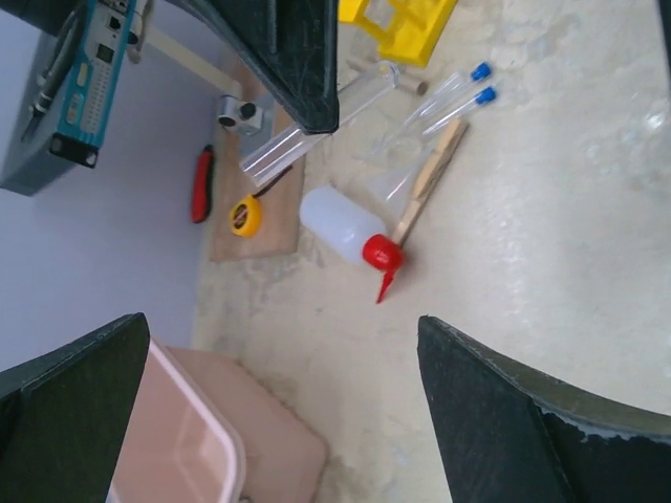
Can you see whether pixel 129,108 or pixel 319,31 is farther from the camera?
pixel 129,108
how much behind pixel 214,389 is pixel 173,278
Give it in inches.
10.2
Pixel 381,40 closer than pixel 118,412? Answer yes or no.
no
